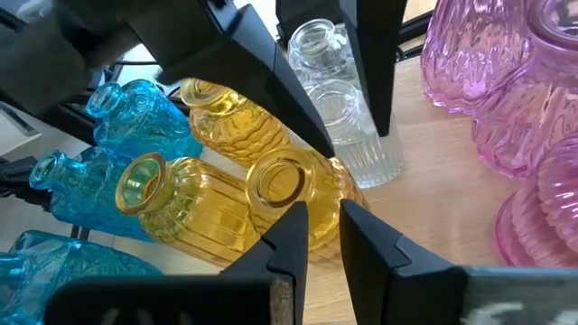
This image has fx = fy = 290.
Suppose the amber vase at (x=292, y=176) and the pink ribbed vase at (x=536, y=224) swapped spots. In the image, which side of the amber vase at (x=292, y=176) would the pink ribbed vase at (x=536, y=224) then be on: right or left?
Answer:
left
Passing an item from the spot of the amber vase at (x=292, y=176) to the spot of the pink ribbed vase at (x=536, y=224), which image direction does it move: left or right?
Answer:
right
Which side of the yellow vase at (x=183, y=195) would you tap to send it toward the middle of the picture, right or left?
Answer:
left
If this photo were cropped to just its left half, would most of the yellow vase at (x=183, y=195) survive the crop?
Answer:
yes
